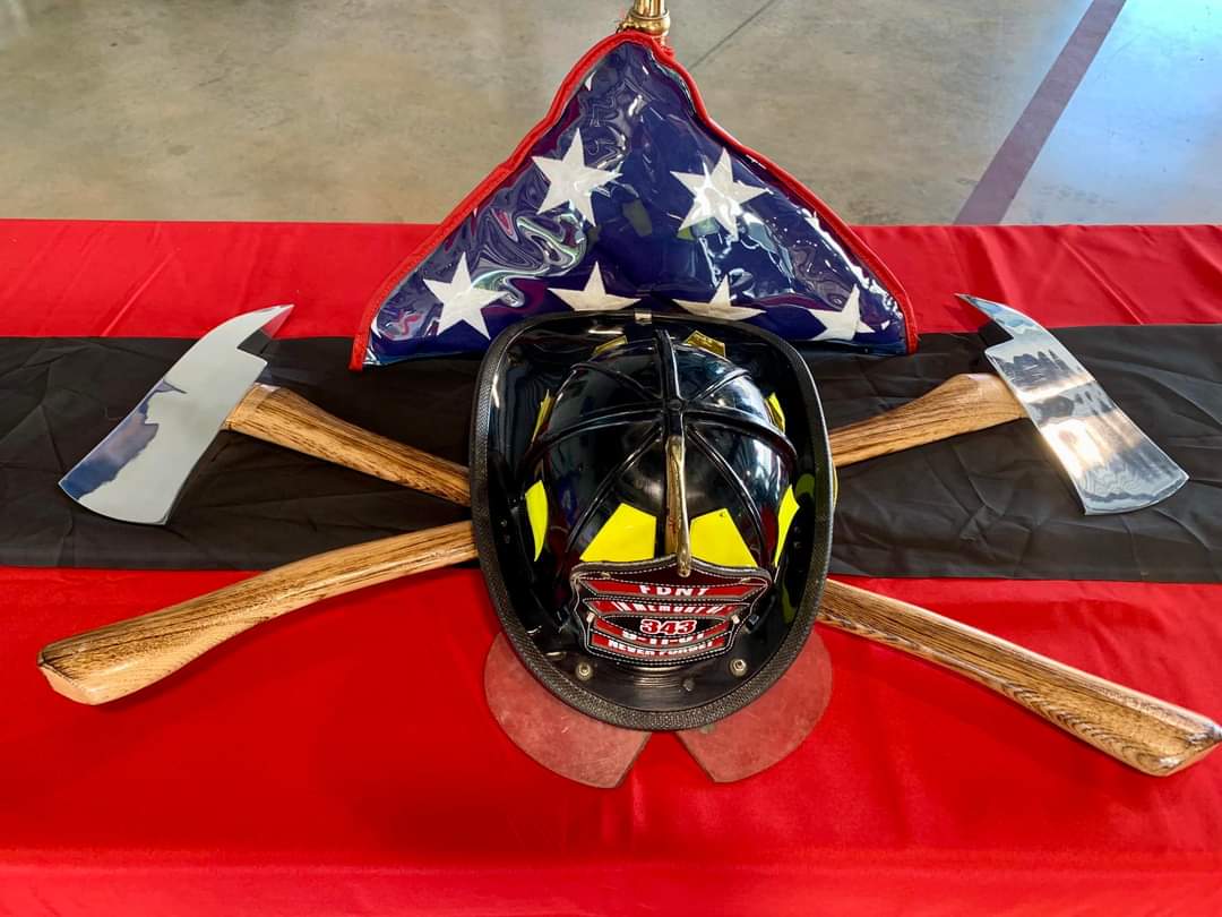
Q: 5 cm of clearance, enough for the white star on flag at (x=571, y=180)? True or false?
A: false
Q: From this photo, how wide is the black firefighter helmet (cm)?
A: 29.5
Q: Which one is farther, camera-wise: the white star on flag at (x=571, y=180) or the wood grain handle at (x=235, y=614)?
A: white star on flag
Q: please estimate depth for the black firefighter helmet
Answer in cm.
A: 88.8
